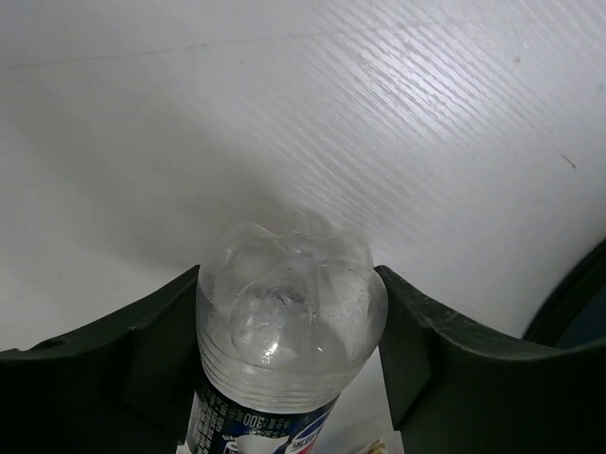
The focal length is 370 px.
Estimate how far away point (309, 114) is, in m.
0.136
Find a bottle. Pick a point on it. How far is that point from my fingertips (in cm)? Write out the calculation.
Where the fingertips would meet: at (291, 272), depth: about 14.9 cm
Bottle: at (291, 303), depth: about 11.1 cm
Ahead = object depth - fingertip depth = 11.1 - 14.9 = -3.8 cm
Right of the fingertips: about 0.1 cm
Down from the fingertips: about 0.5 cm
Total distance = sqrt(ahead^2 + right^2 + down^2) = sqrt((-3.8)^2 + 0.1^2 + 0.5^2) = 3.8 cm
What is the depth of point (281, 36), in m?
0.124
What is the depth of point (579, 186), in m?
0.162
